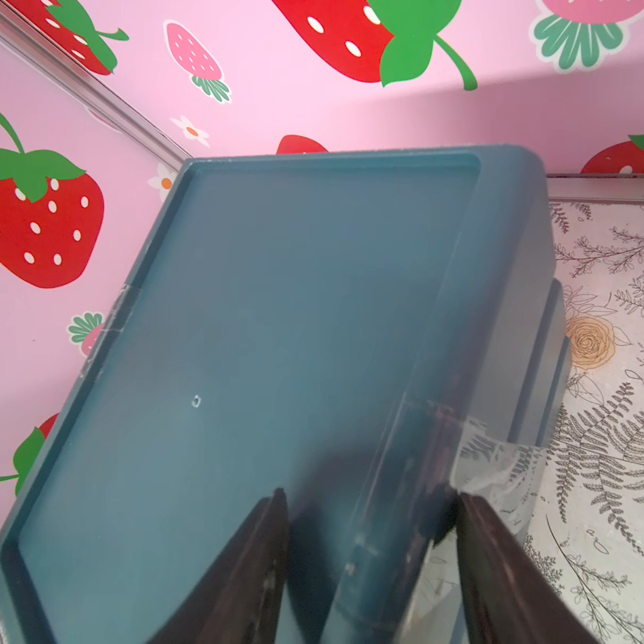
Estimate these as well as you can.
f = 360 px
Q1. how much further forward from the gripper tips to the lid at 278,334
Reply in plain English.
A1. 48 mm from the fingertips.

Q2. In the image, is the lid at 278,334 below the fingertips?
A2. No.

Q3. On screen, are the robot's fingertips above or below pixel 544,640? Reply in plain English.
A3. In the picture, the robot's fingertips are above pixel 544,640.

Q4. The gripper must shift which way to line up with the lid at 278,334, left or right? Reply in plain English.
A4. Left!

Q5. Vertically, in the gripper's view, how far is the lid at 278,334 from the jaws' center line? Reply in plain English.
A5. Looks like 25 mm up.

